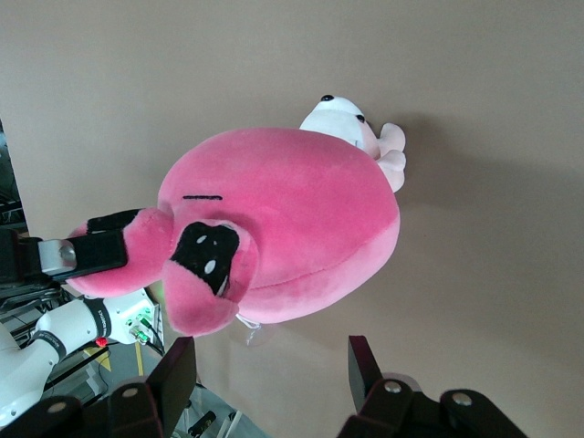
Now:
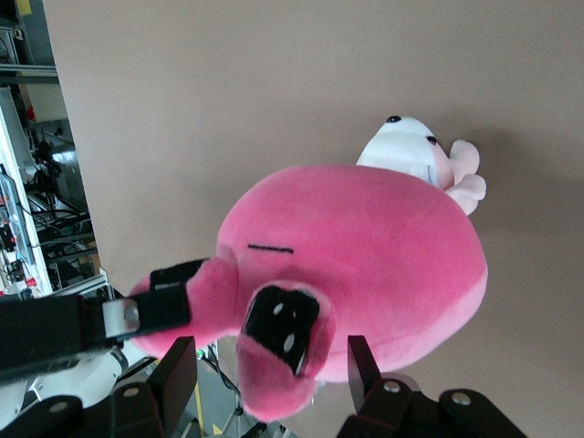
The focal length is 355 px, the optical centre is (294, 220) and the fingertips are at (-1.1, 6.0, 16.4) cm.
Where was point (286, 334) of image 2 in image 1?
[207, 259]
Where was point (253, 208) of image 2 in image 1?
[188, 164]
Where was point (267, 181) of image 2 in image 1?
[204, 142]
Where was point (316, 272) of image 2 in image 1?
[241, 214]
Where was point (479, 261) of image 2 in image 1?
[390, 209]
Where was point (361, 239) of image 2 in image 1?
[283, 186]
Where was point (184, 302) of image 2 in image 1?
[121, 245]
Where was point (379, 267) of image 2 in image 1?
[297, 210]
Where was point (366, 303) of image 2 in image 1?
[285, 241]
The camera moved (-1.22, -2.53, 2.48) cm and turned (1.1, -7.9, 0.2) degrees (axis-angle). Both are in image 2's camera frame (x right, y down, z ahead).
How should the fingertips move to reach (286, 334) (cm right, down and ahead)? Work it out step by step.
Same point in image 1: (207, 259)
Lens distortion: small
Corrected for the turn = (207, 259) rotated by (-1.1, 7.9, -0.2) degrees = (258, 265)
Disparity in y = 265 - 334 = -69 px
Pixels from centre = 265 - 220 = 45 px
Depth = (focal length * move down - pixels from centre * move ahead) / disparity = (355 * (-2.53) - 45 * 2.48) / (-69) = (-898.15 - 111.6) / (-69) = -1009.75 / (-69) = 14.6 cm
Right of the camera = (x - centre x) * depth / focal length = (286 - 294) * 14.6 / 355 = -0.3 cm
Down from the camera = (y - centre y) * depth / focal length = (334 - 220) * 14.6 / 355 = 4.7 cm
From the fingertips = (right, down, depth) - fingertips = (-0.3, 4.7, 14.6) - (-1.1, 6.0, 16.4) = (0.8, -1.3, -1.8) cm
Between the fingers? maybe
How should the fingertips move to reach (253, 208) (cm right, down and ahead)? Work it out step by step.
Same point in image 1: (188, 164)
Lens distortion: small
Corrected for the turn = (188, 164) rotated by (-1.1, 7.9, -0.2) degrees = (240, 173)
Disparity in y = 173 - 208 = -35 px
Pixels from centre = 173 - 220 = -47 px
Depth = (focal length * move down - pixels from centre * move ahead) / disparity = (355 * (-2.53) - (-47) * 2.48) / (-35) = (-898.15 - (-116.56)) / (-35) = -781.59 / (-35) = 22.3 cm
Right of the camera = (x - centre x) * depth / focal length = (253 - 294) * 22.3 / 355 = -2.6 cm
Down from the camera = (y - centre y) * depth / focal length = (208 - 220) * 22.3 / 355 = -0.8 cm
From the fingertips = (right, down, depth) - fingertips = (-2.6, -0.8, 22.3) - (-1.1, 6.0, 16.4) = (-1.5, -6.8, 5.9) cm
Between the fingers? no
